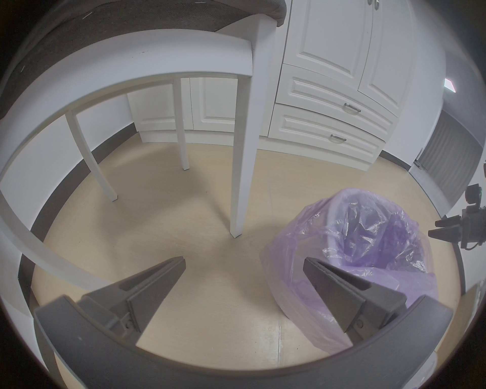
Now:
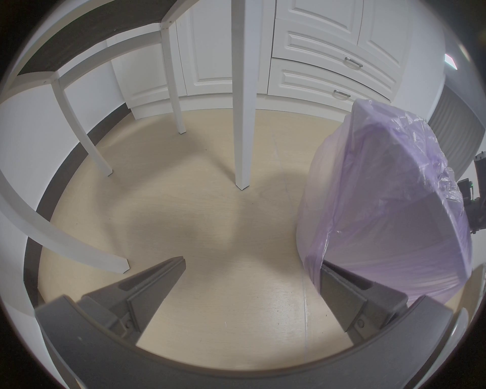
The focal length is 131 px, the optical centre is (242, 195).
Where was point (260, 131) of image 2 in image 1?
[257, 175]
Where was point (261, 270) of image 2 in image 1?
[244, 309]
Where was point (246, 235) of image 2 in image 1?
[235, 279]
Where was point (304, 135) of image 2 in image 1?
[297, 181]
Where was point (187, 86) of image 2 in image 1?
[195, 121]
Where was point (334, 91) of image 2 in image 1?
[331, 135]
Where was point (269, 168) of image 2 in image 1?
[261, 217]
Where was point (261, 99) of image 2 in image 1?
[262, 141]
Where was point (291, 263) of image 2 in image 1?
[270, 305]
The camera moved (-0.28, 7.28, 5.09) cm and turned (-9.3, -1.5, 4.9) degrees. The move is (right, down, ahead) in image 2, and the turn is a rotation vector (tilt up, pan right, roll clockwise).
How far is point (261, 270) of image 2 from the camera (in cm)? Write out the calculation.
In image 1: (244, 309)
Lens distortion: too large to triangulate
Depth ≈ 21.7 cm
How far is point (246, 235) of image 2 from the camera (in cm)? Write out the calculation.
In image 1: (235, 279)
Lens distortion: too large to triangulate
Depth ≈ 25.4 cm
